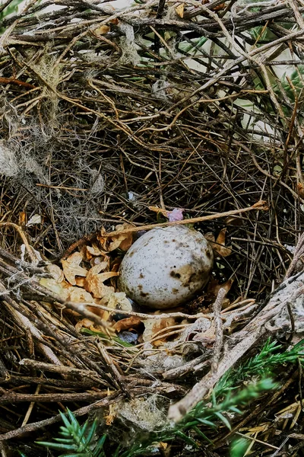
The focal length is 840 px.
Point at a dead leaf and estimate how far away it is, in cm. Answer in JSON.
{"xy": [73, 267], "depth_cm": 26.9}
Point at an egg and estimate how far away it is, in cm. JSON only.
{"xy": [166, 266], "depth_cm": 25.6}
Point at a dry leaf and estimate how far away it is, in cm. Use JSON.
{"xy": [98, 281], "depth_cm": 26.7}
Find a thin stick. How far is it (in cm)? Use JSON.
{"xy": [192, 220], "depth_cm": 26.3}
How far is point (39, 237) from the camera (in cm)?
27.0
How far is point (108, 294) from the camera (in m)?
0.264
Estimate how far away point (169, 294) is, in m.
0.258
